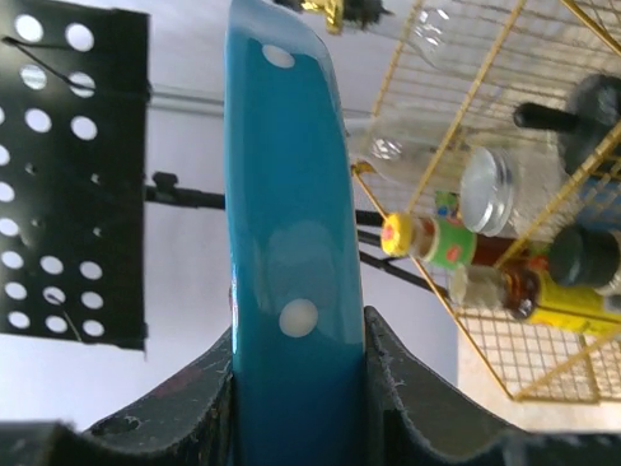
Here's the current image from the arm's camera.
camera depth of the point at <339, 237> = 10.7 centimetres.
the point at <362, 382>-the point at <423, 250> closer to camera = The point at <362, 382>.
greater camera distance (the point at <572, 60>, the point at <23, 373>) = The point at <23, 373>.
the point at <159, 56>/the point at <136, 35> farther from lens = The point at <159, 56>.
